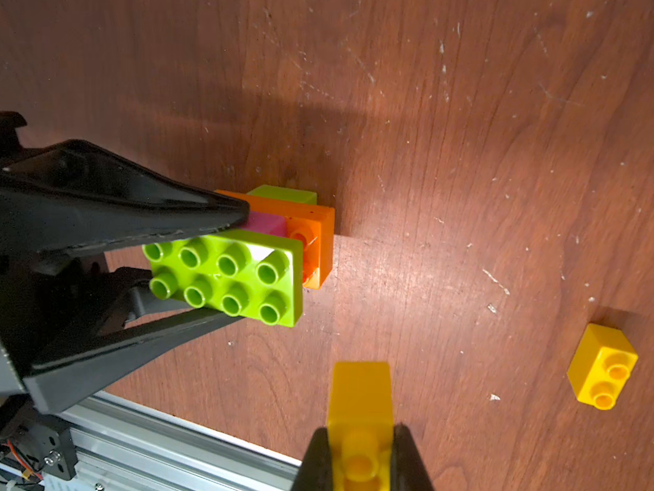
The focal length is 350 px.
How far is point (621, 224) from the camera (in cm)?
15.6
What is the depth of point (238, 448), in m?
0.30
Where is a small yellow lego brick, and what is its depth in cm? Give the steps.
Location: (605, 358)
Edge pixels: (585, 403), (618, 329)
Apparent span = √((618 − 585)² + (403 − 329)²) = 81 px
Real span ≈ 3.7 cm
Distance = focal length × real span ÷ apparent span = 350 × 3.7 ÷ 81 = 16.0 cm
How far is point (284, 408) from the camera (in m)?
0.25
